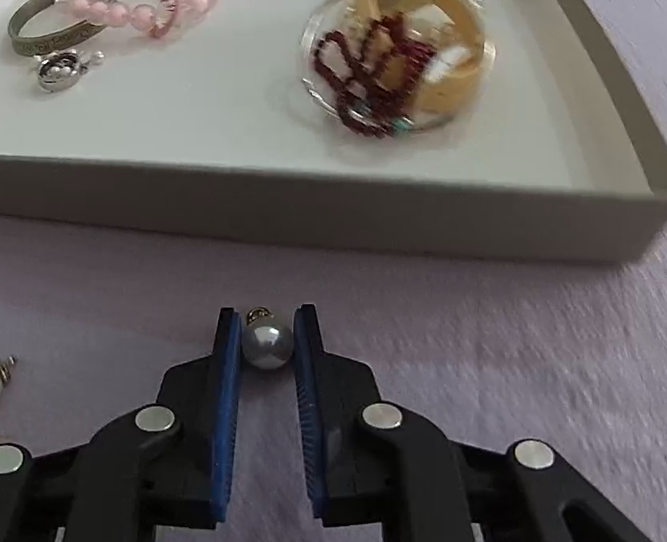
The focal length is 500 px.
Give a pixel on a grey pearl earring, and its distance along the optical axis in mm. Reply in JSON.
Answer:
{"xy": [267, 345], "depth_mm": 123}

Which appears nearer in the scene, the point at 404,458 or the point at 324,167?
the point at 404,458

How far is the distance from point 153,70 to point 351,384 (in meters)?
0.163

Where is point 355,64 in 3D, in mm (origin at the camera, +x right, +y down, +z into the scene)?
(10, -75, 170)

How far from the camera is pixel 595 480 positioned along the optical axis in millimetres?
112

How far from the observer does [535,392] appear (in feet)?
0.412

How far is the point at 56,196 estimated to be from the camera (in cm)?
13.2

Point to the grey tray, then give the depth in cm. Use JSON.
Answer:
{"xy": [237, 216], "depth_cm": 13.3}

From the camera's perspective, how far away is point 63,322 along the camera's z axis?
0.130 metres

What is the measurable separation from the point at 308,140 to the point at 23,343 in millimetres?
116

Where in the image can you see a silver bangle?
[45,31]

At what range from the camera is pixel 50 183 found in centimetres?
12.6

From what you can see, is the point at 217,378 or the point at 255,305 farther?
the point at 255,305

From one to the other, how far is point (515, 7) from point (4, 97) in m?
0.261

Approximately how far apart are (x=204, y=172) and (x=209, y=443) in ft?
0.221

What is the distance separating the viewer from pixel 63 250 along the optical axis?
0.469 ft

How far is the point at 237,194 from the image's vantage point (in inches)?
4.88

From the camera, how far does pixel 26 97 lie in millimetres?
181

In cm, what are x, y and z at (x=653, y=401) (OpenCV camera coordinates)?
(9.7, 4.2, 12.3)

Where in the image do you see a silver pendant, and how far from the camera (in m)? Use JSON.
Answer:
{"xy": [61, 73], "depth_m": 0.183}

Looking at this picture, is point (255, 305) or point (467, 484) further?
point (255, 305)
